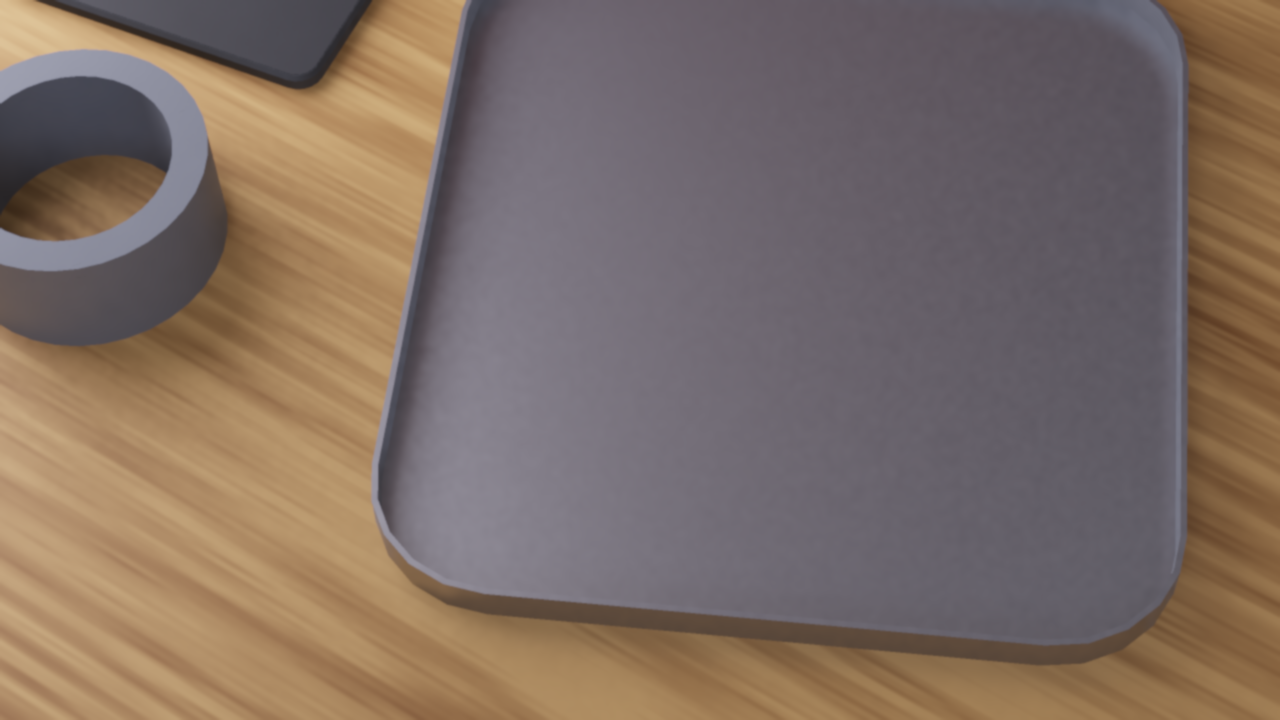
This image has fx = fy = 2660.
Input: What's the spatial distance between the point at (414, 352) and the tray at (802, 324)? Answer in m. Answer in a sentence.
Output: distance from the point at (414, 352) to the tray at (802, 324) is roughly 0.143 meters
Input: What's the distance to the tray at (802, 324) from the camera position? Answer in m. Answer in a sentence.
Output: The range from the camera to the tray at (802, 324) is 0.976 meters.
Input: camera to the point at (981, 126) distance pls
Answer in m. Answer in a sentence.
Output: The distance between the lens and the point at (981, 126) is 1.024 meters.
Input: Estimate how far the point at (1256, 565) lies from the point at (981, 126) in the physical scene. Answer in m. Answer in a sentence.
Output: The vector from the point at (981, 126) to the point at (1256, 565) has a length of 0.209 meters.
